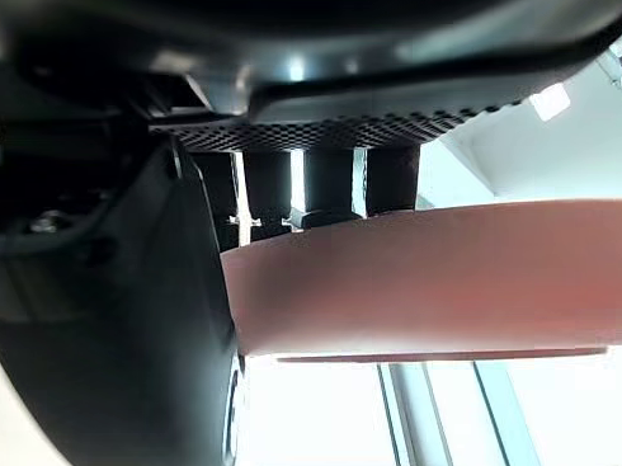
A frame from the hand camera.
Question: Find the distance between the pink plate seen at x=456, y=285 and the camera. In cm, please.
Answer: 7.9 cm from the camera.

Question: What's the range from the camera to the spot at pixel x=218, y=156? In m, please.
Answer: Looks like 0.099 m.

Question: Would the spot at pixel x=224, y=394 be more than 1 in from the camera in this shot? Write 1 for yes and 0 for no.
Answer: 1

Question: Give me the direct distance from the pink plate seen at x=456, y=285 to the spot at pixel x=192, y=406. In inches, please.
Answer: Estimated: 2.2 in.

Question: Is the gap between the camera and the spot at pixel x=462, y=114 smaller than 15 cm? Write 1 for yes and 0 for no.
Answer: 1

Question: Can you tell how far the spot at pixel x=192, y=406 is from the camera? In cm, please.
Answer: It's about 6.2 cm away.

